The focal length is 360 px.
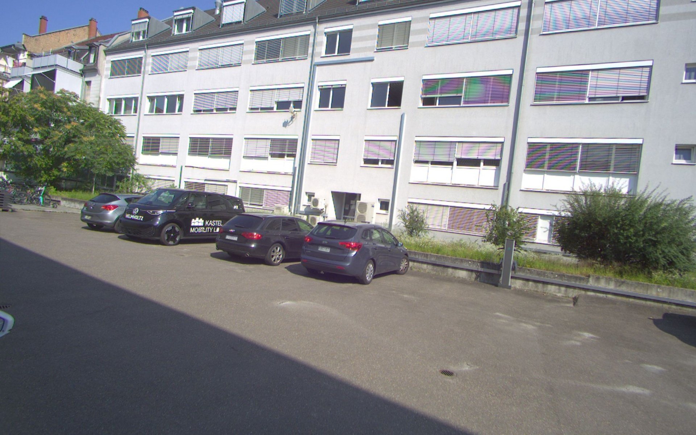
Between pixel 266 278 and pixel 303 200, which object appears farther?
pixel 303 200

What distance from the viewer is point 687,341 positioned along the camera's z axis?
6.85m

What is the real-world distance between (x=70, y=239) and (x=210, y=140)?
15.9 metres

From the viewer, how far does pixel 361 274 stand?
8.64 m

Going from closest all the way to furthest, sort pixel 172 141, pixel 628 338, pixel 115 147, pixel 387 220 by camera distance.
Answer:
pixel 628 338 < pixel 387 220 < pixel 115 147 < pixel 172 141

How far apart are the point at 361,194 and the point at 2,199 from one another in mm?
16667

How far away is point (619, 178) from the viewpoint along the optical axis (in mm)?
14794

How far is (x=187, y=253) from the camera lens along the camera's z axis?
1094cm

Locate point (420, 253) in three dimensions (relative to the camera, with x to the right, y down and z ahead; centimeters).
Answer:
(250, 90, 1262)

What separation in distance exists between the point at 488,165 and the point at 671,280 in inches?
443

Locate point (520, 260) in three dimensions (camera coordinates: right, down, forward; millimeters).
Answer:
(5531, 1033, 11610)

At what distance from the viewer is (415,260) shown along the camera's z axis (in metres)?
12.6

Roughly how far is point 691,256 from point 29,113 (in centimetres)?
3370

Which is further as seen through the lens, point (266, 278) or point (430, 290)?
point (430, 290)

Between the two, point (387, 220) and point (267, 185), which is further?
point (267, 185)

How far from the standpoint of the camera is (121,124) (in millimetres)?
26774

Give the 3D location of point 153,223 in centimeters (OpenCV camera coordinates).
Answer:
(-621, -10, 1133)

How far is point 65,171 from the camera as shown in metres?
24.1

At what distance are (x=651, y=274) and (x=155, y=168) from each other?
2954 cm

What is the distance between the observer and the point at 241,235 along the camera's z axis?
382 inches

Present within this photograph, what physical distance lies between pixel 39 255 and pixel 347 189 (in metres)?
14.3

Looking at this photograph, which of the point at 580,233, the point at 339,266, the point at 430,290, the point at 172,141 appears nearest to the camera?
the point at 339,266

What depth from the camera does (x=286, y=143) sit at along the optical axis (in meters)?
22.1
